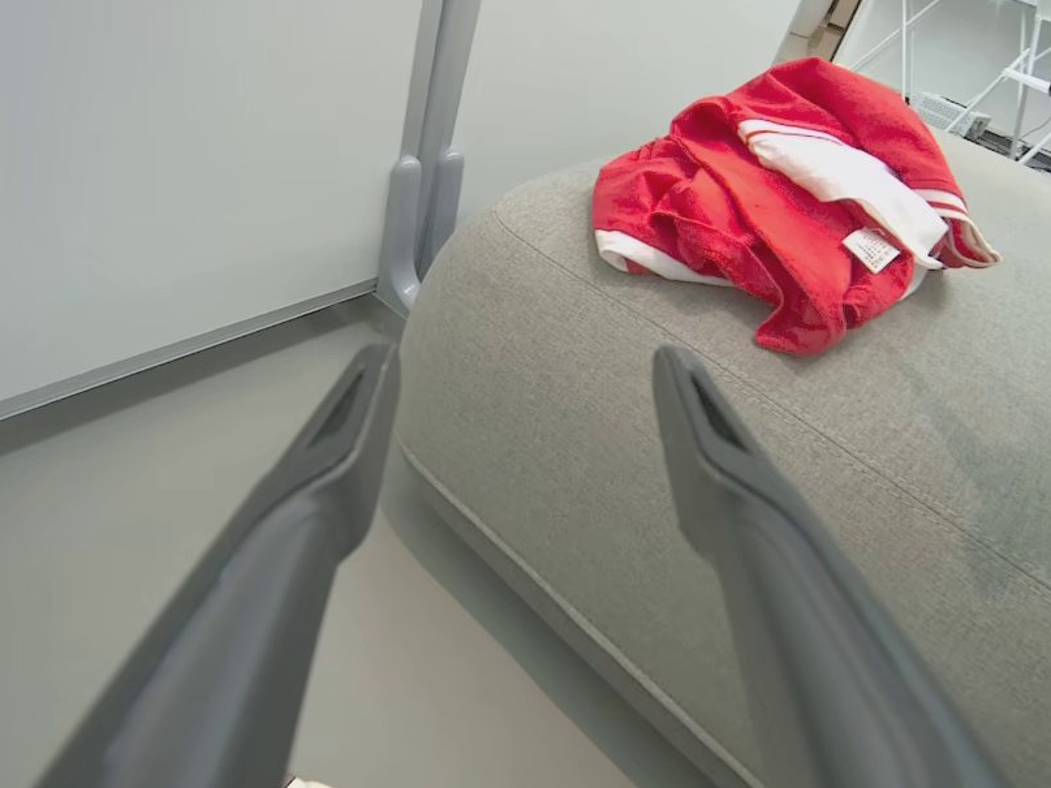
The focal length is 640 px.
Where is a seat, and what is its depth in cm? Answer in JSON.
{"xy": [908, 495], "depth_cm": 31.8}
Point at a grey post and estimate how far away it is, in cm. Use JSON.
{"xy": [435, 143], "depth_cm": 73.5}
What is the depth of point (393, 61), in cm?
63.0
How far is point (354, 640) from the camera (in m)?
0.511
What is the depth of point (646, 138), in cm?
111.3
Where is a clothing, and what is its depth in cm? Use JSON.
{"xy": [713, 207], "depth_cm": 37.1}
